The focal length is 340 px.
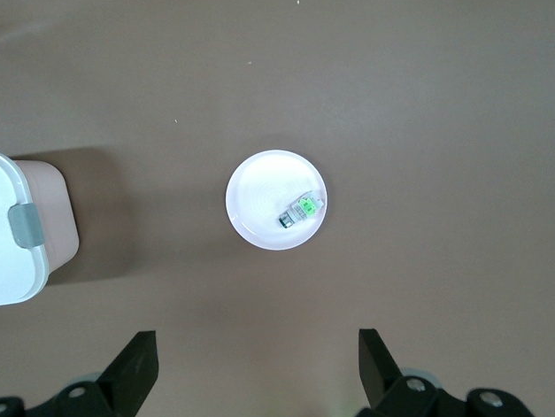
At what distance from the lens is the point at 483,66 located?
0.59 metres

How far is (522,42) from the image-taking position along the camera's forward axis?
0.58m

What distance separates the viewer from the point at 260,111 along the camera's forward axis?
24.20 inches

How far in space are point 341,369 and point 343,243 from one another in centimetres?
26.9

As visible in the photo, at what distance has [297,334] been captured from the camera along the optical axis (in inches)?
26.98

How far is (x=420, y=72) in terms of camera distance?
59.3 centimetres

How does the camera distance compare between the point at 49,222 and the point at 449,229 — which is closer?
the point at 49,222

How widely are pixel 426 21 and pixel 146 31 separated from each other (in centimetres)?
48.3

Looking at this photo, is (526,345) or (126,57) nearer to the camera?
(126,57)

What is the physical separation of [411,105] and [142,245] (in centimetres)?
56.2

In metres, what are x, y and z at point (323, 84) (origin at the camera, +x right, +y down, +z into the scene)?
(0.081, -0.218, 0.603)

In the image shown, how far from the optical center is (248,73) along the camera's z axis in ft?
1.98

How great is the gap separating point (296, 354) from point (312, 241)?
0.24 meters

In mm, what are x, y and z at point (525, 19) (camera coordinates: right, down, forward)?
(419, -320, 573)

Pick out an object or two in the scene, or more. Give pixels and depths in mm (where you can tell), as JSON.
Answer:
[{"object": "clear-and-green switch", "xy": [302, 212]}, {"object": "pink plate", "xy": [253, 205], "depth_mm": 639}]

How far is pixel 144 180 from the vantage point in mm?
643

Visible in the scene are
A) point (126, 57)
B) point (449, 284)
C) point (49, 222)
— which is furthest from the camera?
point (449, 284)

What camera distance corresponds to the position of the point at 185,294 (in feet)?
2.23
